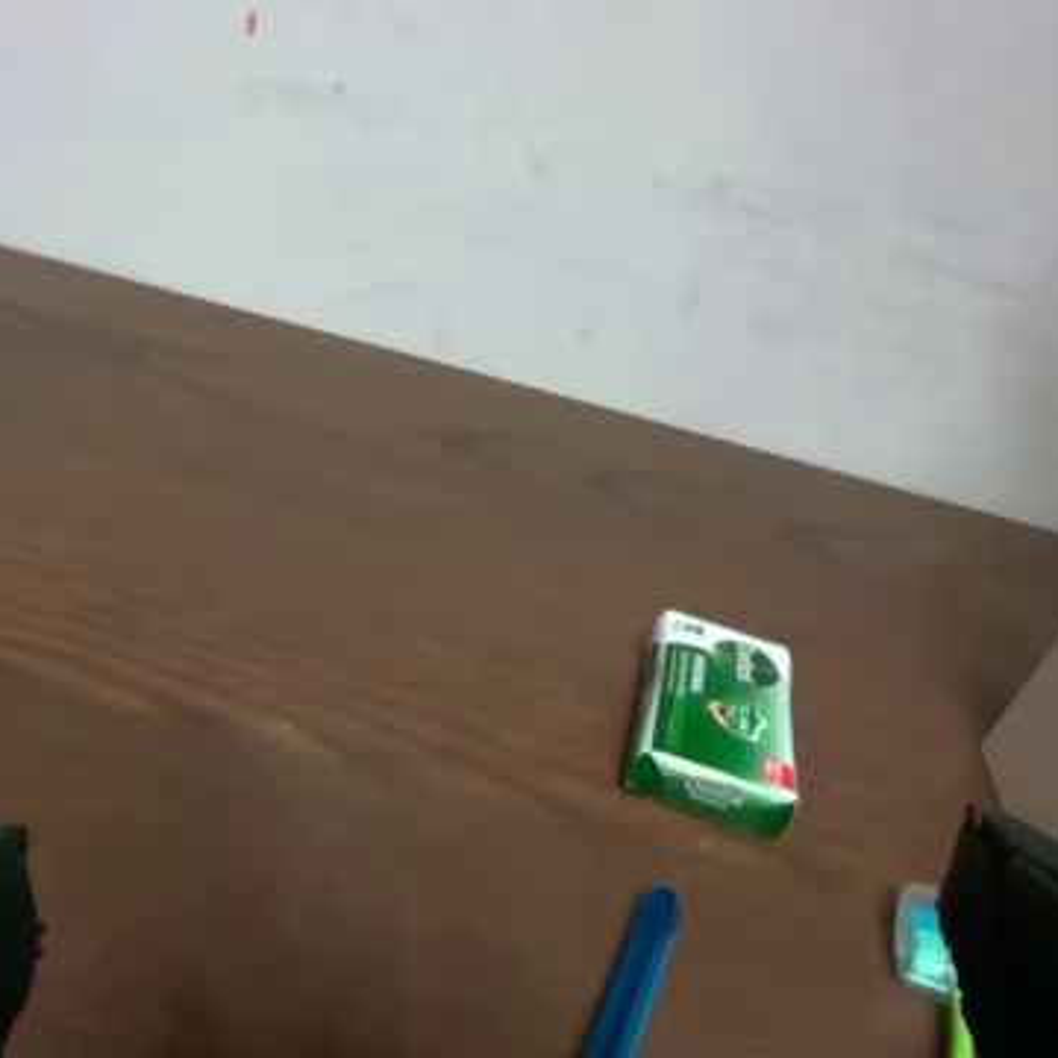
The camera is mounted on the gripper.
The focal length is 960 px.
What width must the gripper clear to close on the green packet @ (709, 753), in centimeters? Round it. Spell it out.
Six centimetres.
What's the camera's distance to the green packet @ (709, 753), in centimeters? Round it. Spell it out.
Thirty-three centimetres.
